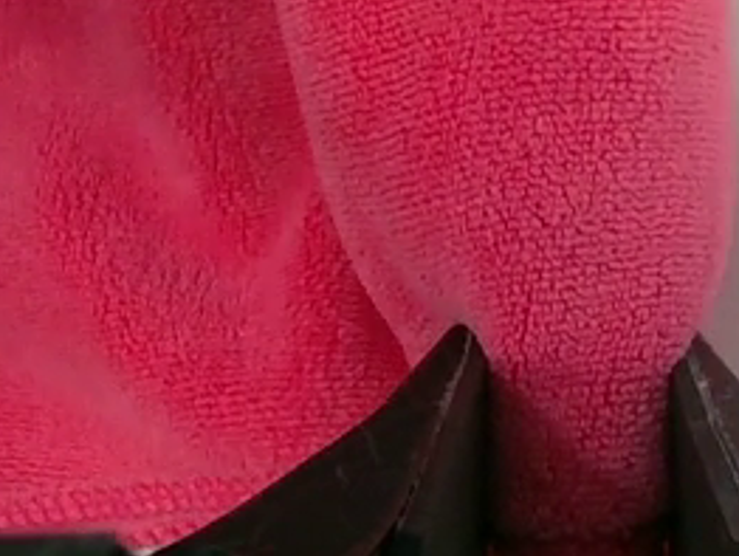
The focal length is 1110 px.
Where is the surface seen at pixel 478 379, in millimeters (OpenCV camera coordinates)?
(13, 11, 127)

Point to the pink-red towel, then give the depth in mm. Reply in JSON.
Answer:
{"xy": [511, 94], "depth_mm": 126}

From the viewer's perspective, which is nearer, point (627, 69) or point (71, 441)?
point (627, 69)

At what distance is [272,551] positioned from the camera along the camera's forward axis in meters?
0.08

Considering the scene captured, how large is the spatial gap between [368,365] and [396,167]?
0.134 feet

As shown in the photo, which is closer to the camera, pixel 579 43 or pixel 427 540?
pixel 427 540

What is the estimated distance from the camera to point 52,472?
198mm

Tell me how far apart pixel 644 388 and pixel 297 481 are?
49 millimetres

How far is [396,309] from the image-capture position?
14.8cm

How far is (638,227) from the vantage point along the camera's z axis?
12.4 cm

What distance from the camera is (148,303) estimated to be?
186mm

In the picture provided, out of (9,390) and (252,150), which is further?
(9,390)

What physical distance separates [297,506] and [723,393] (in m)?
0.05

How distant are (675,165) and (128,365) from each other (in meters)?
0.10

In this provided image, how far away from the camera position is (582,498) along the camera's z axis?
13.1 centimetres

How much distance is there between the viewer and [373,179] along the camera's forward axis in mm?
140

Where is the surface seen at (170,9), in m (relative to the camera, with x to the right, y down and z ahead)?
(-0.030, -0.042, 0.181)

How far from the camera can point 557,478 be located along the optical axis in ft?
0.43
